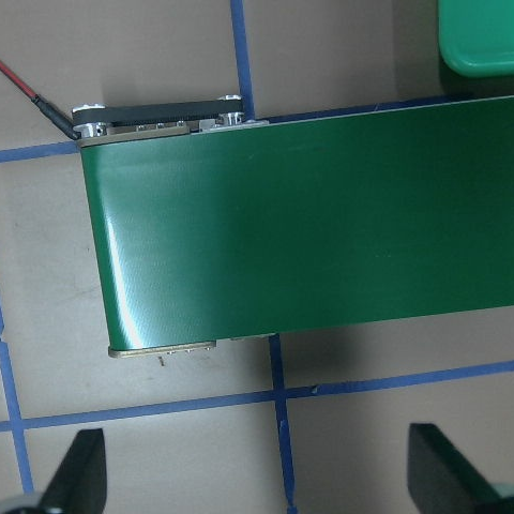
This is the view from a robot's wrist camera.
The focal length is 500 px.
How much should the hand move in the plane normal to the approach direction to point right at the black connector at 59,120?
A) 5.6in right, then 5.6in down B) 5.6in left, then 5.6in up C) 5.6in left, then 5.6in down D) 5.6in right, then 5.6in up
B)

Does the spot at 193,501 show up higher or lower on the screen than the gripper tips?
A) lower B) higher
A)

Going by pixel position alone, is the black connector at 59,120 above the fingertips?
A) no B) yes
B)

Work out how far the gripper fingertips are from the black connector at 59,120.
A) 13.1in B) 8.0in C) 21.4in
A)

